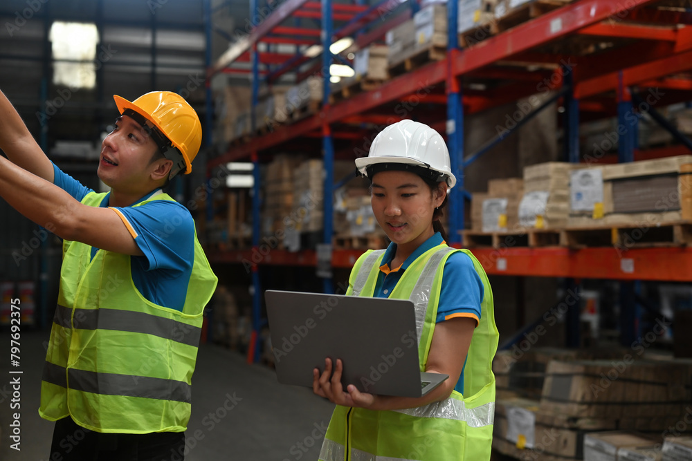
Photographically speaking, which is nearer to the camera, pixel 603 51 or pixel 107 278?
pixel 107 278

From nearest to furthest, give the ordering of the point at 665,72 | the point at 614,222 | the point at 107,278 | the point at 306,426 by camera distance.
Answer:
the point at 107,278
the point at 614,222
the point at 665,72
the point at 306,426

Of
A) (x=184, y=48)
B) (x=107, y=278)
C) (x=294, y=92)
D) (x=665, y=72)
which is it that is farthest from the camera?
(x=184, y=48)

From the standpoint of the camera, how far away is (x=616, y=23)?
17.4 feet

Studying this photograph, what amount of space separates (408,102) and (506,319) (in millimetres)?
2899

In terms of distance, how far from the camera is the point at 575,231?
509cm

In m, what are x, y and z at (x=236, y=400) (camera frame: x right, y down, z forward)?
(-1.35, 2.09, 8.21)

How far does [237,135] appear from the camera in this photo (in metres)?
12.4

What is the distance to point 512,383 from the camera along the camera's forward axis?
19.8 ft

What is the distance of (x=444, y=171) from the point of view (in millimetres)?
2096

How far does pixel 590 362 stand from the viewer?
5289 mm

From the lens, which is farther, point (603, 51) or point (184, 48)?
point (184, 48)

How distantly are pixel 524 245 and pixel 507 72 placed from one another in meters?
1.84

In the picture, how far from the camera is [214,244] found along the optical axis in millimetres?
13758

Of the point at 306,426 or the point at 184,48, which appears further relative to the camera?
the point at 184,48

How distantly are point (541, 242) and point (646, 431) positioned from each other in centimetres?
168

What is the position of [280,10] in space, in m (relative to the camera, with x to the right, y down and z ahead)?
(-0.99, -3.35, 10.16)

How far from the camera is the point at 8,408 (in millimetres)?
7074

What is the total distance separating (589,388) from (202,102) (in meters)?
13.7

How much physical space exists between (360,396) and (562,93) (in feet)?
18.5

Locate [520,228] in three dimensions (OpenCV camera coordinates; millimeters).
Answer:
(1440, -17, 5531)

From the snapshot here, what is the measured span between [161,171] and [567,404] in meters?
4.04

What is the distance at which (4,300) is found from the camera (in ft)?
49.1
